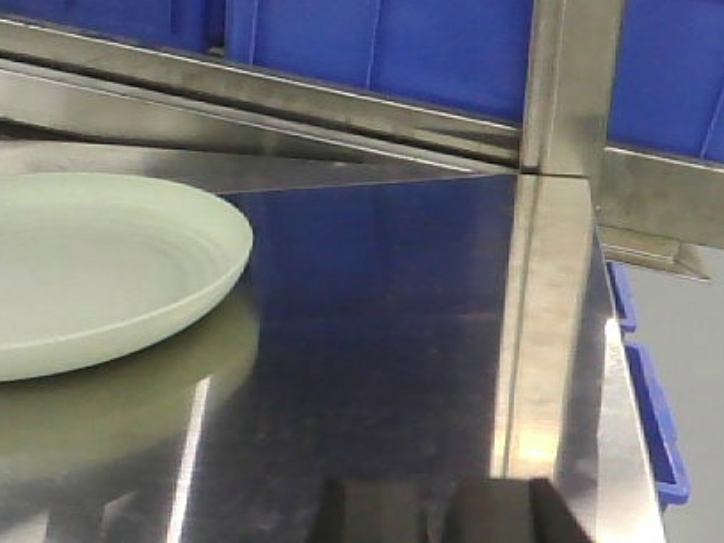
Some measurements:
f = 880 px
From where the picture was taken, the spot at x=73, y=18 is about 0.850 m away.
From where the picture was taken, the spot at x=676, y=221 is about 0.705 m away.
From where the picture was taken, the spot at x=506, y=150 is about 0.705 m away.
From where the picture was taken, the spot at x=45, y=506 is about 0.321 m away.
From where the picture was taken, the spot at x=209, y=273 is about 0.480 m away.
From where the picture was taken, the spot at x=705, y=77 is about 0.680 m away.
